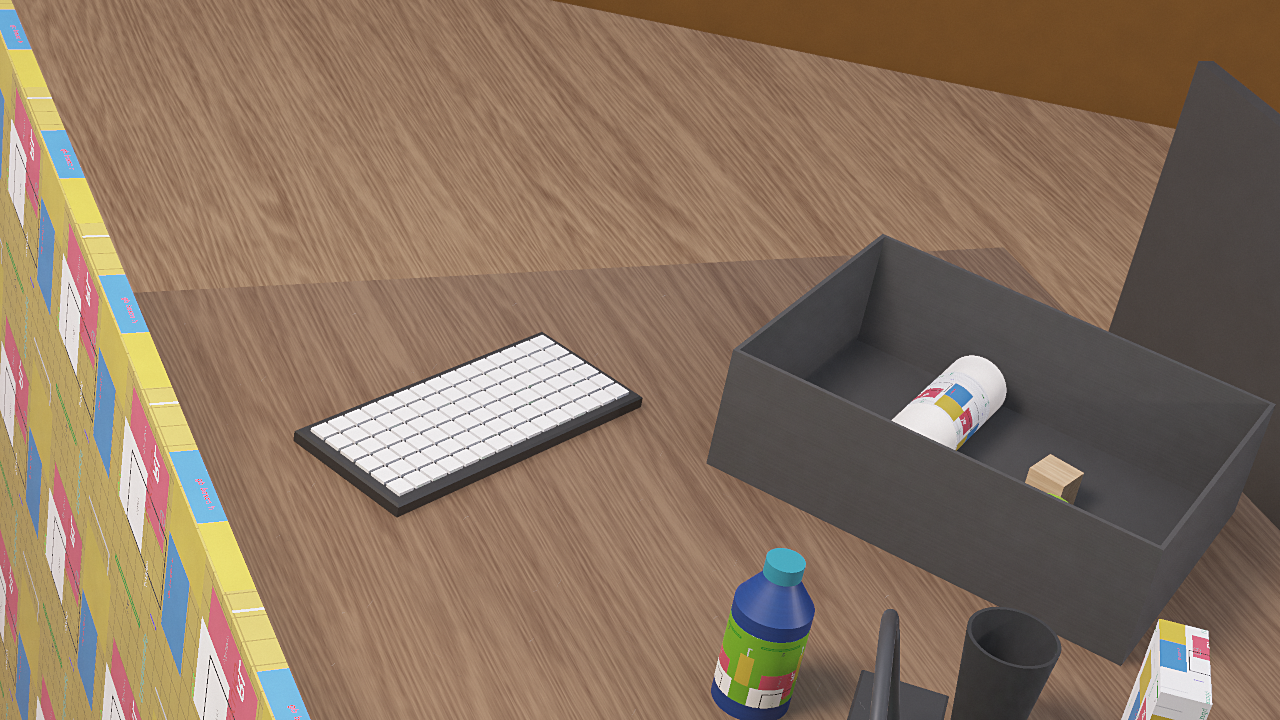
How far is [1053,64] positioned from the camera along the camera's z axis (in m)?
4.785

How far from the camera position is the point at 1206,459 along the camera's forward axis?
215.2cm

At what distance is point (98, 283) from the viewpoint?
1.591 m

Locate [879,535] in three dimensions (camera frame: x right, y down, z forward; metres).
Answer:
(0.205, 0.150, 2.005)

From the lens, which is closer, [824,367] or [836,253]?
[824,367]

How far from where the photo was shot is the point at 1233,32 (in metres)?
4.713

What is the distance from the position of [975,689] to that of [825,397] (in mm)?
319

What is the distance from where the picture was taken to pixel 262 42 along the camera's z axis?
4407 millimetres

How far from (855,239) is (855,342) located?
1.887 metres

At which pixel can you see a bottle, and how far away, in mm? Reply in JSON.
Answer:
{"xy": [764, 640], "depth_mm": 1744}

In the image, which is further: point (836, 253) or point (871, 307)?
point (836, 253)

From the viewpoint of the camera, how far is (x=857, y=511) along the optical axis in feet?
6.587

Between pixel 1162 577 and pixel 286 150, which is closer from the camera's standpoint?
pixel 1162 577

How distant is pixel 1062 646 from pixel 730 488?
0.317 m

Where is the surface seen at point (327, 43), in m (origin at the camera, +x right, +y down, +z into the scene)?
(-0.593, -0.601, 4.454)

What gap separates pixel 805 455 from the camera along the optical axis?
2.014 metres

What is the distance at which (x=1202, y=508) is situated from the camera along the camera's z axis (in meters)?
1.963

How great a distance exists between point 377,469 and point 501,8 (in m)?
2.899
